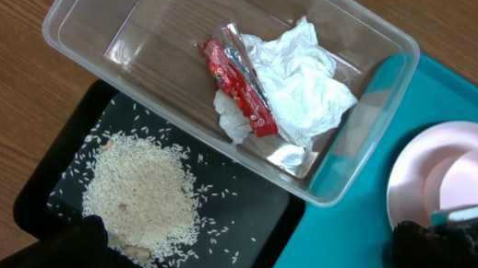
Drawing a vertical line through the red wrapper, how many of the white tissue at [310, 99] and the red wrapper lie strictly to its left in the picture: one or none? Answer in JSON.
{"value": "none"}
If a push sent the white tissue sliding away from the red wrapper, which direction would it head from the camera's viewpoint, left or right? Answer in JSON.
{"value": "right"}
